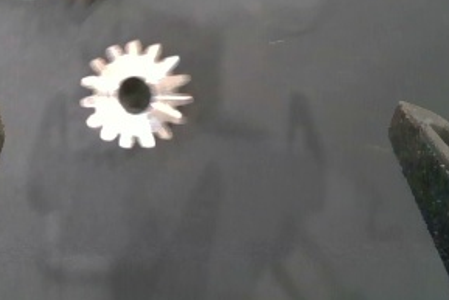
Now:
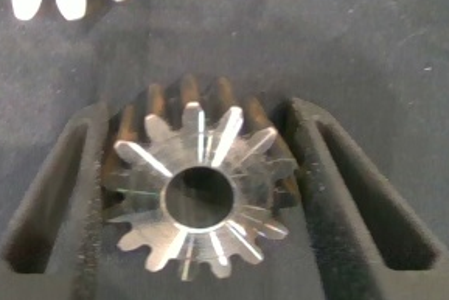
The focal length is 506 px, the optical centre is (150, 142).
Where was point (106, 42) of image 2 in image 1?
[95, 25]
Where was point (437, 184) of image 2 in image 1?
[291, 115]
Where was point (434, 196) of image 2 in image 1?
[291, 124]
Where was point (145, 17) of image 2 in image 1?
[118, 12]
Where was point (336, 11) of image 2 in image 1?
[221, 10]
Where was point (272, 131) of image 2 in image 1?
[177, 58]
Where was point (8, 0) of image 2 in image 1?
[44, 2]
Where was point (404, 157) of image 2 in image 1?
[269, 98]
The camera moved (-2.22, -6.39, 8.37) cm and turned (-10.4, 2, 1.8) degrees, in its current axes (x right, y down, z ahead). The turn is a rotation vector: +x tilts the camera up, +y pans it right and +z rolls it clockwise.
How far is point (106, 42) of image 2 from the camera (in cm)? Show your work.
Match in image 1: (95, 25)
Lens distortion: small
Without the rotation = (95, 25) rotated by (10.4, -2, -1.8) degrees = (68, -76)
Parallax in y = -76 - 42 = -118 px
Pixels from centre = -76 - 142 = -218 px
Depth = (focal length · move down - pixels from centre · move ahead) / parallax = (506 · (-6.39) - (-218) · 8.37) / (-118) = (-3233.34 - (-1824.66)) / (-118) = -1408.68 / (-118) = 11.9 cm
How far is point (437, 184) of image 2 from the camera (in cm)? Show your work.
Match in image 1: (291, 115)
Lens distortion: small
Without the rotation = (291, 115) rotated by (10.4, -2, -1.8) degrees = (273, 17)
Parallax in y = 17 - 184 = -167 px
Pixels from centre = 17 - 142 = -125 px
Depth = (focal length · move down - pixels from centre · move ahead) / parallax = (506 · (-6.39) - (-125) · 8.37) / (-167) = (-3233.34 - (-1046.25)) / (-167) = -2187.09 / (-167) = 13.1 cm
